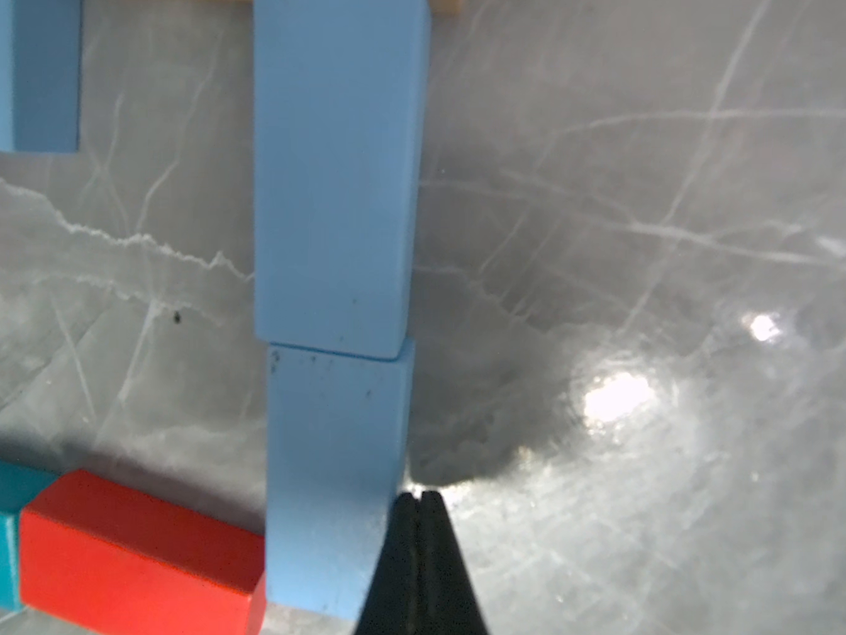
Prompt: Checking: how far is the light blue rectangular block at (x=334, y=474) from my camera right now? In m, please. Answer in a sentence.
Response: The light blue rectangular block at (x=334, y=474) lies at roughly 0.090 meters from the camera.

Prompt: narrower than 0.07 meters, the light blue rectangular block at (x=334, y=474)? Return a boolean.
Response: true

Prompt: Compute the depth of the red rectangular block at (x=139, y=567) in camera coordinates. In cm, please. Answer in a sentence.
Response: The red rectangular block at (x=139, y=567) has a depth from the camera of 10.0 centimeters.

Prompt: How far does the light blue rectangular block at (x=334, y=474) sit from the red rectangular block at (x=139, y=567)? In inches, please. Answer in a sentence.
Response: A straight line from the red rectangular block at (x=139, y=567) to the light blue rectangular block at (x=334, y=474) would be 2.2 inches long.

